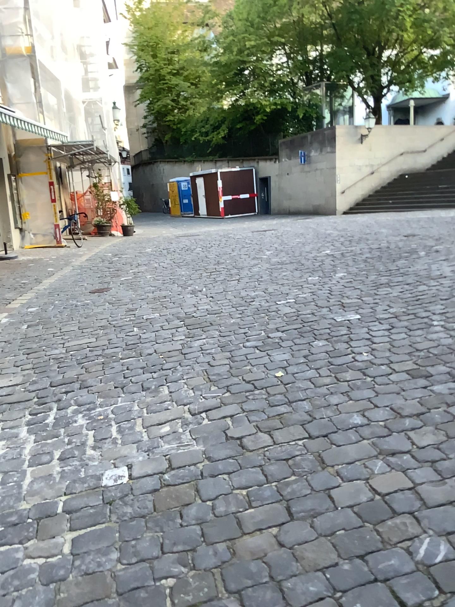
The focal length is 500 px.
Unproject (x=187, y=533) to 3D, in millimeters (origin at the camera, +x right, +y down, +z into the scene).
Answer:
(-149, 900, 1918)

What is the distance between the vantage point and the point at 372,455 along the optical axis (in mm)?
2246

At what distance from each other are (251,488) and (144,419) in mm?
961

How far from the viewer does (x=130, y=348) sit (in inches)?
164

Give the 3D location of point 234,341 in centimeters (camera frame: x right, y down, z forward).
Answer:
(6, 36, 403)

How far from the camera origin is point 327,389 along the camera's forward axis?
2.97 metres

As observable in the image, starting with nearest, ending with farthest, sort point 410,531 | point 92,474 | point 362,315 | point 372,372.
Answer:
point 410,531
point 92,474
point 372,372
point 362,315

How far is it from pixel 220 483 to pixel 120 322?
3.00 m

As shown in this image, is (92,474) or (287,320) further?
(287,320)

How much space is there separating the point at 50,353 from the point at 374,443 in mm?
2934

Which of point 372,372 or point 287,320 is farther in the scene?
point 287,320

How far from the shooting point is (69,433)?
9.39ft

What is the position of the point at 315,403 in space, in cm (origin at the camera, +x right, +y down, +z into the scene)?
(49, 59, 281)

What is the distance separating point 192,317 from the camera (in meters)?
4.84

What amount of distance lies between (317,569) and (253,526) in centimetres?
31

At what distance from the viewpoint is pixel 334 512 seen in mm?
1920

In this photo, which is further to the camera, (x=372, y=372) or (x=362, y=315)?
(x=362, y=315)

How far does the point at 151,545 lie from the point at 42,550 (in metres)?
0.43

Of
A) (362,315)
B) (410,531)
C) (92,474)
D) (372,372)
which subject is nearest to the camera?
(410,531)

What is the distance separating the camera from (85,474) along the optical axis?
242 centimetres

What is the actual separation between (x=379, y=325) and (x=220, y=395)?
5.21ft

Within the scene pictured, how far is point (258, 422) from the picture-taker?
8.81 ft

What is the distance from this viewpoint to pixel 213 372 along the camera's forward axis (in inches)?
136
